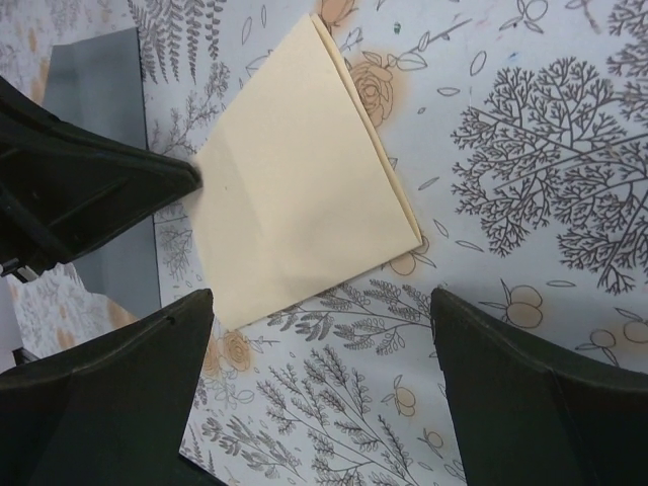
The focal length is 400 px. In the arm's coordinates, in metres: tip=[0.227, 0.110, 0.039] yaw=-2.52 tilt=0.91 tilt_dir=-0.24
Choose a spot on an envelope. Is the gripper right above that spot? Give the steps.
Envelope: pixel (300, 208)
Spot straight below the gripper: (367, 279)
Gap right in the picture ≈ -0.038 m
Gap up in the picture ≈ 0.027 m
Picture right, in the arm's axes = (cos(yaw), sin(yaw)) = (cos(-2.52), sin(-2.52)) = (-0.813, -0.582)
Picture up, in the arm's axes = (-sin(yaw), cos(yaw)) = (0.582, -0.813)
Move = gap right * picture right + gap up * picture up = -0.038 * (-0.813, -0.582) + 0.027 * (0.582, -0.813) = (0.047, 0.000) m
New position = tip + move = (0.227, 0.110) + (0.047, 0.000) = (0.274, 0.110) m
Length of the move = sqrt(0.047^2 + 0.000^2) = 0.047 m
Lined up (within 0.02 m)? 0.047 >= 0.02, so no
